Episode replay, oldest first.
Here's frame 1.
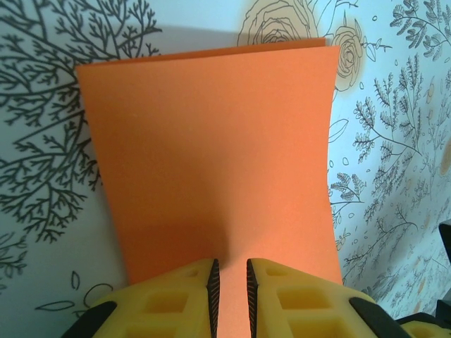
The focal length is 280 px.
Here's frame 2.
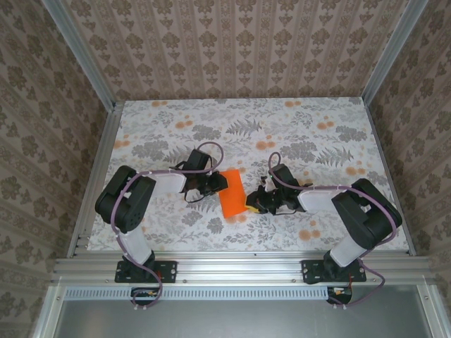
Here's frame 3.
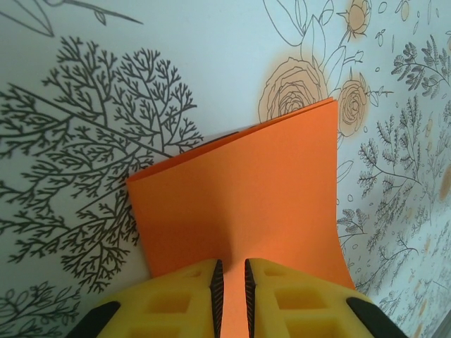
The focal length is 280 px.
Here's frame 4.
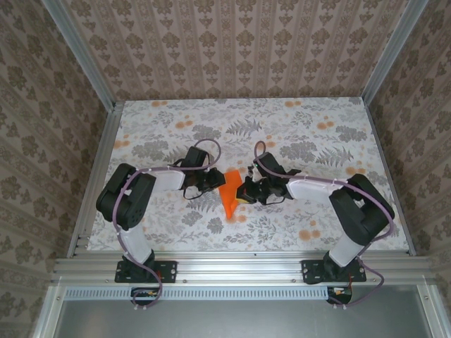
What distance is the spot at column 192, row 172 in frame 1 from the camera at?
7.9 centimetres

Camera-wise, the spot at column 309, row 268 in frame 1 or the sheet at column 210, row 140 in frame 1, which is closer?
the sheet at column 210, row 140 in frame 1

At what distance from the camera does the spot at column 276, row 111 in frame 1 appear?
9.5 centimetres

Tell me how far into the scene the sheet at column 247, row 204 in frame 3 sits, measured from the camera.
9.6 centimetres

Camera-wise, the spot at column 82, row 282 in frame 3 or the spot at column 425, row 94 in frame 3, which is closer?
the spot at column 82, row 282 in frame 3

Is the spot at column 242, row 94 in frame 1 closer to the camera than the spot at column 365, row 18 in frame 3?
yes

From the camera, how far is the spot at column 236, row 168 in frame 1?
9.0 centimetres

